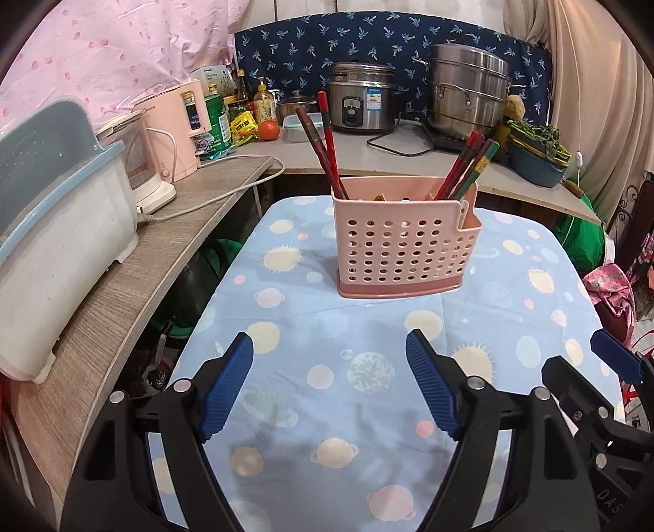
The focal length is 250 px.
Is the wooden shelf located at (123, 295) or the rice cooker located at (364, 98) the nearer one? The wooden shelf.
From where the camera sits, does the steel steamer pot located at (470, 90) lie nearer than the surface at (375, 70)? Yes.
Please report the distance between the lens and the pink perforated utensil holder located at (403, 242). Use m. 0.274 m.
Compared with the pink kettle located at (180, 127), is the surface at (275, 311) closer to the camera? Yes.
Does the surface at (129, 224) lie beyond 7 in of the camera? Yes.
